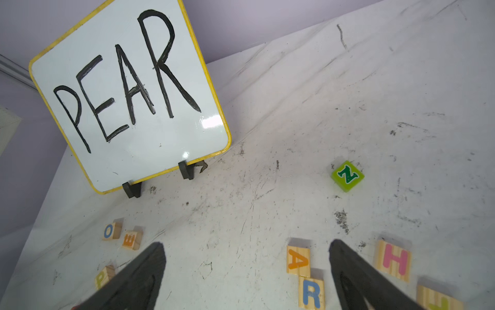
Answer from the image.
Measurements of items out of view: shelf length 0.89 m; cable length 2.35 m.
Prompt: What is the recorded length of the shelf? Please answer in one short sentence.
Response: The recorded length of the shelf is 0.89 m.

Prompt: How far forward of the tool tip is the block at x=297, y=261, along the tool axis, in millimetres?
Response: 80 mm

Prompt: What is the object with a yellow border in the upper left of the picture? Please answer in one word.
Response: Whiteboard

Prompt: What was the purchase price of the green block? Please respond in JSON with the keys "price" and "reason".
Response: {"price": null, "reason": "The price of the green block cannot be determined from the photo."}

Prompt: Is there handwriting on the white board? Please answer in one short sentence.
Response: Yes, there is handwriting on the white board.

